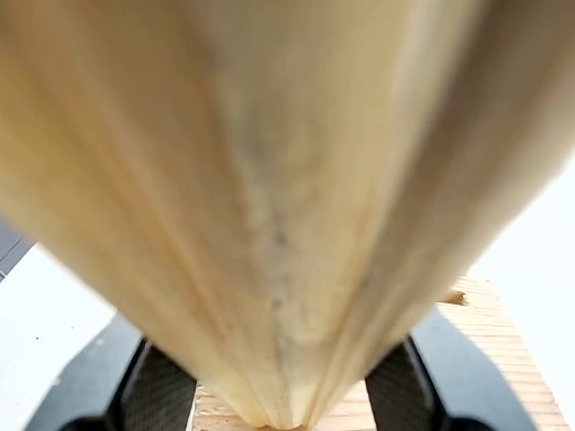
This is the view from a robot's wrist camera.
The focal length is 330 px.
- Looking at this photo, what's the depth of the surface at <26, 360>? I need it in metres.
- I'd say 0.189 metres.
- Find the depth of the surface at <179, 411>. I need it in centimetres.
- Roughly 7.4 centimetres from the viewpoint.
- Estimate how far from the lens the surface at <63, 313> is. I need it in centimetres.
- The depth is 21.3 centimetres.
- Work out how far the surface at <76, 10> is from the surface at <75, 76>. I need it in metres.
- Best guess: 0.008 metres.
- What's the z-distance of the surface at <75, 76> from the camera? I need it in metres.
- Roughly 0.047 metres.
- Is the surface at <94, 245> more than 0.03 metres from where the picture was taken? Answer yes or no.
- yes
